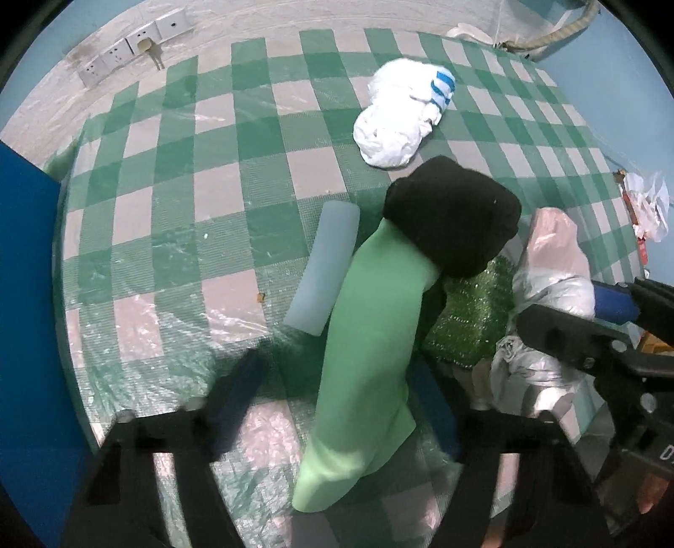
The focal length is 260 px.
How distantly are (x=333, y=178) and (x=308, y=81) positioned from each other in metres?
0.093

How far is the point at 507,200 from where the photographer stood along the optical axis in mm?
99

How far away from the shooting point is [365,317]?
108mm

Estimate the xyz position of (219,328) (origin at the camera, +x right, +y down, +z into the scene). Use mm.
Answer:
(-59, 22, 122)

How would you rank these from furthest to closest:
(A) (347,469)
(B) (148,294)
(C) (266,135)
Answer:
(C) (266,135) > (B) (148,294) > (A) (347,469)

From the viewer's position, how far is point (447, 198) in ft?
0.341

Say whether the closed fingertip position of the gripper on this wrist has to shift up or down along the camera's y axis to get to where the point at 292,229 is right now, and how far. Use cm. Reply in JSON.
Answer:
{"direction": "up", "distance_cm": 6.4}

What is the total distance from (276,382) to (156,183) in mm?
142

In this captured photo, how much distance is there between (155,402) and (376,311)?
126 mm

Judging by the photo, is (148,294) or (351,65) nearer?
(148,294)

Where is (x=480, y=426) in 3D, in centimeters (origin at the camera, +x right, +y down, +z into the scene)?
(4.2, 4.1, 5.8)

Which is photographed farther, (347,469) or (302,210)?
(302,210)

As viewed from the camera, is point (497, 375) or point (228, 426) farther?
point (497, 375)

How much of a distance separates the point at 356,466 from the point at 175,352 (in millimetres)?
106

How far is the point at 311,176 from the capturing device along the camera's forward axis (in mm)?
145

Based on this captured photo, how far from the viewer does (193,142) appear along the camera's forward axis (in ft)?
0.445

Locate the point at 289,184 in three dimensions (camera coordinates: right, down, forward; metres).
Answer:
(-0.027, -0.058, 0.142)

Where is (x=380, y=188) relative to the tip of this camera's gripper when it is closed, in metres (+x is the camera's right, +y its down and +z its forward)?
(0.027, -0.093, 0.018)

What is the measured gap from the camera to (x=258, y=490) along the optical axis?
102 mm

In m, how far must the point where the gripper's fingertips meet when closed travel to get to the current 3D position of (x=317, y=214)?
0.075

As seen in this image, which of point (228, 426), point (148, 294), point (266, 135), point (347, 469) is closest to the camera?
point (228, 426)

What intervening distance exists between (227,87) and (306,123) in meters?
0.076

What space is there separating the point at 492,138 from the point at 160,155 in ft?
0.855

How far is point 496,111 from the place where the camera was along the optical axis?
17.3cm

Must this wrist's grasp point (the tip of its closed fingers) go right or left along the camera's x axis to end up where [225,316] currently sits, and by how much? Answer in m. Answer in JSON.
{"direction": "left", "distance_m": 0.056}

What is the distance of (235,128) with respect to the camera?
142mm

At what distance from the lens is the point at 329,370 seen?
0.358ft
